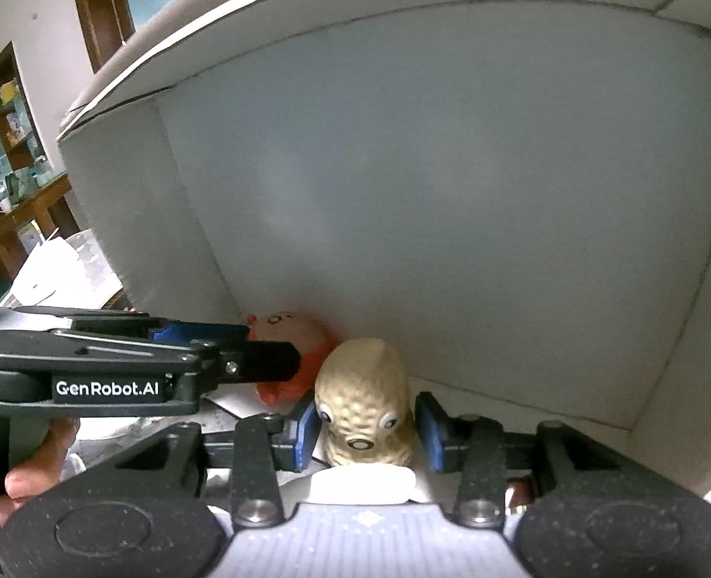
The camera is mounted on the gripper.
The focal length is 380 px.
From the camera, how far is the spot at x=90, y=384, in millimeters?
124
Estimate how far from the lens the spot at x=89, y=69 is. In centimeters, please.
180.1
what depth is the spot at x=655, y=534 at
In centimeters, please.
3.5
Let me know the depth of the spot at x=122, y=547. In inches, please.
1.5
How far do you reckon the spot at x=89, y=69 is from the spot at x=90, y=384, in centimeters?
288.3
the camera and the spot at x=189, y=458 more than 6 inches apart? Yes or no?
no
